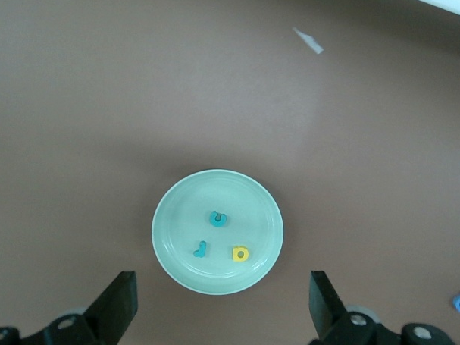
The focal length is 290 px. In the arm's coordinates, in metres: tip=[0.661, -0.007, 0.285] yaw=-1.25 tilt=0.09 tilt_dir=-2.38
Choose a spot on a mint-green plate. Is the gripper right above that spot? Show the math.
Mint-green plate: pixel (227, 192)
Spot straight below the gripper: (228, 176)
Gap right in the picture ≈ -0.001 m
Gap up in the picture ≈ -0.029 m
Picture right, in the arm's axes = (cos(yaw), sin(yaw)) = (cos(-1.25), sin(-1.25)) = (0.315, -0.949)
Picture up, in the arm's axes = (-sin(yaw), cos(yaw)) = (0.949, 0.315)
Move = gap right · picture right + gap up · picture up = -0.001 · (0.315, -0.949) + (-0.029) · (0.949, 0.315) = (-0.028, -0.008) m
New position = tip + move = (0.661, -0.007) + (-0.028, -0.008) = (0.633, -0.015) m
Distance to move = √((-0.028)² + (-0.008)²) = 0.029 m
Lined up (within 0.02 m)? 0.029 ≥ 0.02, so no
